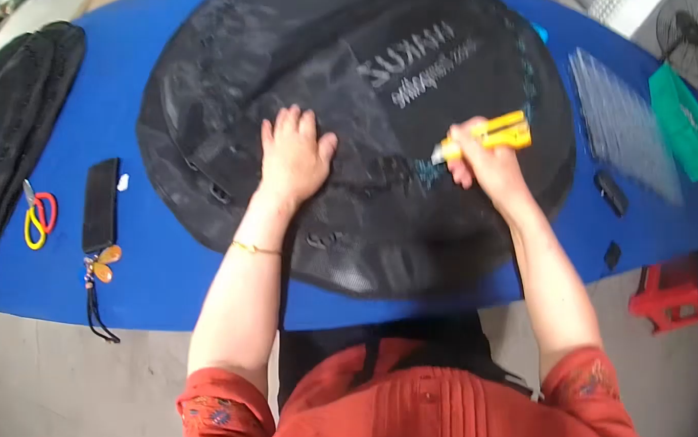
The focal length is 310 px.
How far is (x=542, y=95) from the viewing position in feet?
1.770

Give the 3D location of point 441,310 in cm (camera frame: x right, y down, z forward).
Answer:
(13.5, 13.5, 43.0)

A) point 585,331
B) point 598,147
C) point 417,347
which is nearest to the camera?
point 585,331

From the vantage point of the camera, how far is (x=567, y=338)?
11.60 inches

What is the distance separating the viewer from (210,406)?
237 millimetres

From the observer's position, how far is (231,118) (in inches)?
18.02

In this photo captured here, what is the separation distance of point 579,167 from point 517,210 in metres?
0.305

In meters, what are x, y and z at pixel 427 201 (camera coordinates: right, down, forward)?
(0.110, -0.024, 0.431)

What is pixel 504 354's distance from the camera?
37.92 inches

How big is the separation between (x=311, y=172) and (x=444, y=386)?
0.294 meters

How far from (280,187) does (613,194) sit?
64.6 cm

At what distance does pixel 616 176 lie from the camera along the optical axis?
0.495 metres

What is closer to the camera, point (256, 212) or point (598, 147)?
point (256, 212)

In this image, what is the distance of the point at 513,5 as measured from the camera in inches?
25.24

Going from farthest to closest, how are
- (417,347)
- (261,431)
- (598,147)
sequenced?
(598,147), (417,347), (261,431)

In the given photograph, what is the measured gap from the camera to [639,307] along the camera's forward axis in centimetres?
109.7

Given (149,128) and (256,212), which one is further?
(149,128)

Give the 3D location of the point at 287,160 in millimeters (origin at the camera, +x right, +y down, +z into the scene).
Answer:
(-79, -75, 393)

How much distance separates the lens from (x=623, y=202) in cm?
48.2

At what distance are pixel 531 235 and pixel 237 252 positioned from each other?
0.357 metres

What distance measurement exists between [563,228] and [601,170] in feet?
0.649

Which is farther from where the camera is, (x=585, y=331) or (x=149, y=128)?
(x=149, y=128)

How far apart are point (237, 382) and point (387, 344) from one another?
8.80 inches
